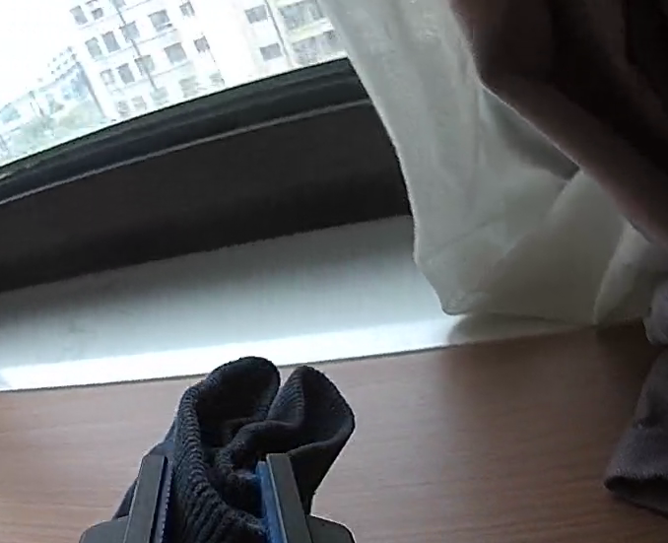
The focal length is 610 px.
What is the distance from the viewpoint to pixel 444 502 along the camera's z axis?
0.23 m

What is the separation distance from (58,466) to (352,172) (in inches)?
9.78

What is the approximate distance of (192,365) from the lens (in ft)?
1.12

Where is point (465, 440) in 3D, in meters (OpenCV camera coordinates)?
(0.059, 0.072, 0.256)

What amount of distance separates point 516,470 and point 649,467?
2.32 inches

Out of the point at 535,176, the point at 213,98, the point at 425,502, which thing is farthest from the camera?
the point at 213,98

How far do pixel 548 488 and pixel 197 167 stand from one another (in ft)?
0.95

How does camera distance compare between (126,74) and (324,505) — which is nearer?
(324,505)

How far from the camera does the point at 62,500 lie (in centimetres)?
27.7

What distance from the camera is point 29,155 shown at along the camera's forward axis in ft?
1.45

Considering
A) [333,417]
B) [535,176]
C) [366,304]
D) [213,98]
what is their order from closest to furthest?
[333,417] → [535,176] → [366,304] → [213,98]

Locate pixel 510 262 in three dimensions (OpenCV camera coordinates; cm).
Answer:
(8.7, -0.5, 28.9)

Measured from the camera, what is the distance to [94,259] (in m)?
0.44

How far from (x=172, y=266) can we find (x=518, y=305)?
25.4cm

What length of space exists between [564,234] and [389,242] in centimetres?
13.7

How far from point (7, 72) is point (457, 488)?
0.42 meters

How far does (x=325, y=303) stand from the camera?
0.36 m

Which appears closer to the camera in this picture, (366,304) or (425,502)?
(425,502)

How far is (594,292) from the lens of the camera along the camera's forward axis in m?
0.27

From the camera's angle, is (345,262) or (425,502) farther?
(345,262)

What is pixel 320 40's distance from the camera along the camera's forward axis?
377mm

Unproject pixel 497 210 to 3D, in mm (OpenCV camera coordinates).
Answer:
(79, -30, 287)

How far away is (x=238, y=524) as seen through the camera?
4.07 inches
